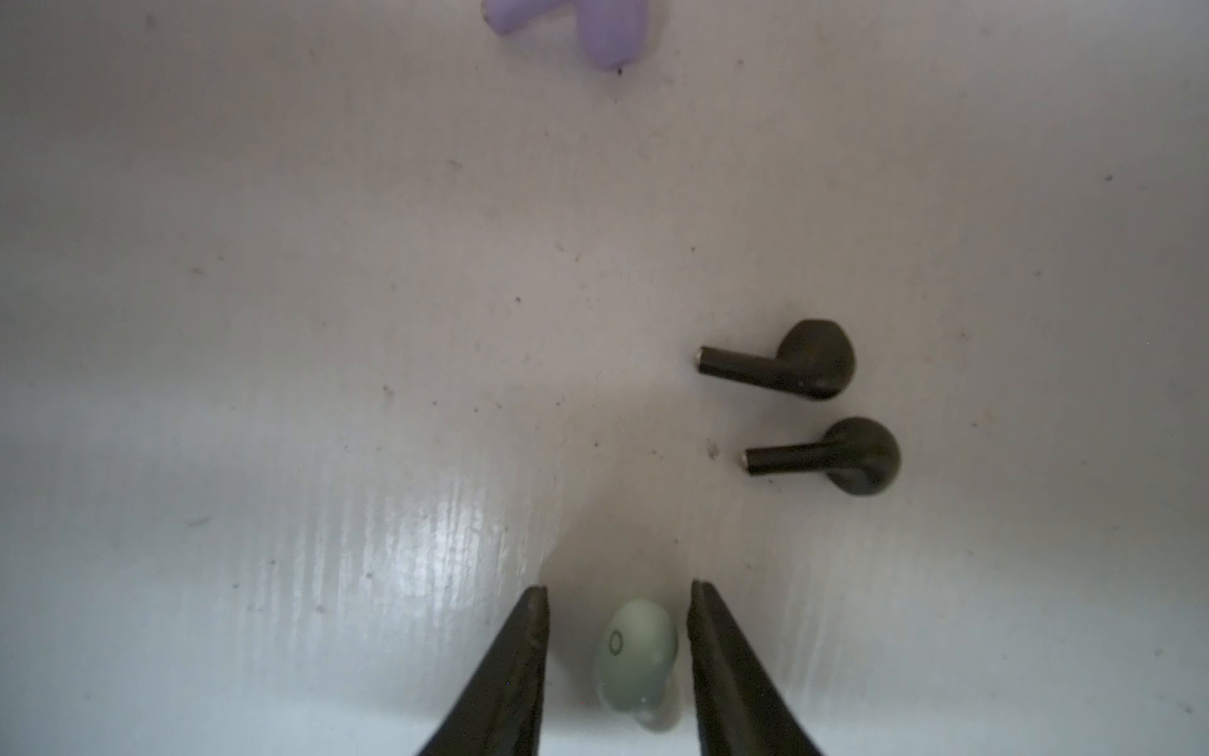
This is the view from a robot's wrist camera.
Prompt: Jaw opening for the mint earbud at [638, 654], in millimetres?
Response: 17 mm

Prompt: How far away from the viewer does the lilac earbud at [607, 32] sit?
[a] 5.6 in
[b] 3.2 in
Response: b

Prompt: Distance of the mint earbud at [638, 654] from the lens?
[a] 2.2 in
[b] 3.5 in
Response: b

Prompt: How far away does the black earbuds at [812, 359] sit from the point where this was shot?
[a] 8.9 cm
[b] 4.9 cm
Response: a

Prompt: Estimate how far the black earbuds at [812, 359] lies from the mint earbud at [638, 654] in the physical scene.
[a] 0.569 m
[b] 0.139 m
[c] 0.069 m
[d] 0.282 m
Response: c

